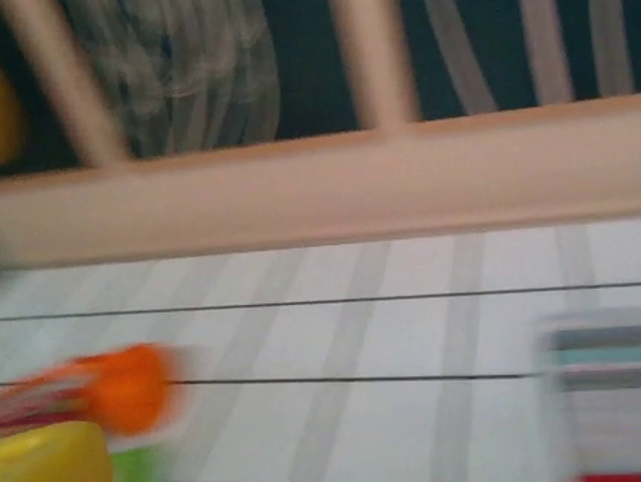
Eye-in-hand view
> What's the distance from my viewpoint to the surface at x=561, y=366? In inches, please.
14.3 inches from the camera.
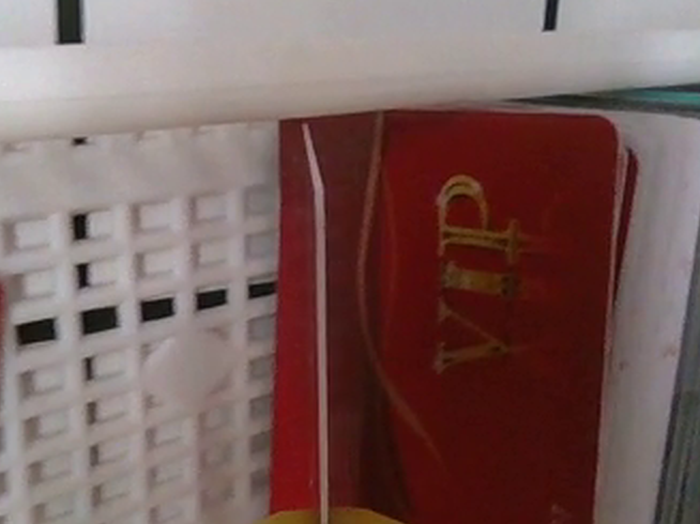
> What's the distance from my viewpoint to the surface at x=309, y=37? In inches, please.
5.5 inches from the camera.
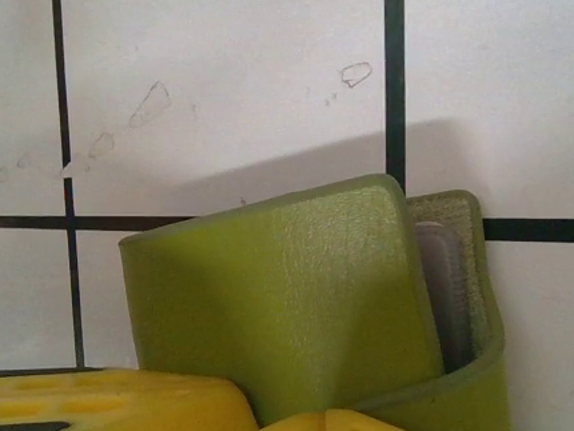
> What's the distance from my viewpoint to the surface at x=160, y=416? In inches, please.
3.4 inches from the camera.
